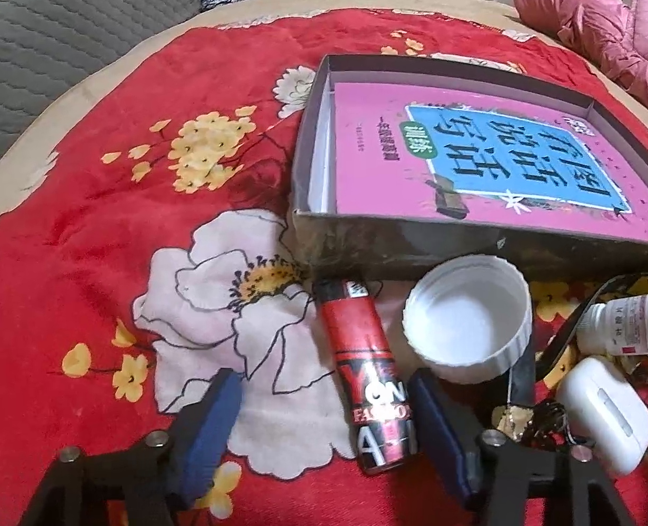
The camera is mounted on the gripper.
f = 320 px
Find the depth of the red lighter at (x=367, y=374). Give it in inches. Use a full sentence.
The camera sees the red lighter at (x=367, y=374) at a depth of 4.3 in.

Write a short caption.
A gripper closes in on a red and black lighter-like item lying on a floral blanket.

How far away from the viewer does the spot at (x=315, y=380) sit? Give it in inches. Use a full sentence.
From the viewpoint of this photo, the spot at (x=315, y=380) is 4.5 in away.

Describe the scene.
A gripper with two dark, blue-padded jaws reaches over a red floral blanket. Between the jaws is a red and black lighter-like object, with a white ribbed cap, a white rounded case and a small white bottle to the right. Behind them sits an open dark-edged box with a pink and blue printed panel, and a pink puffy fabric lies in the top right corner.

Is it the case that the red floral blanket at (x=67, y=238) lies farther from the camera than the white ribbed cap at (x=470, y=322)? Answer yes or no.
yes

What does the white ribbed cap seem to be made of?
It seems to be made of plastic.

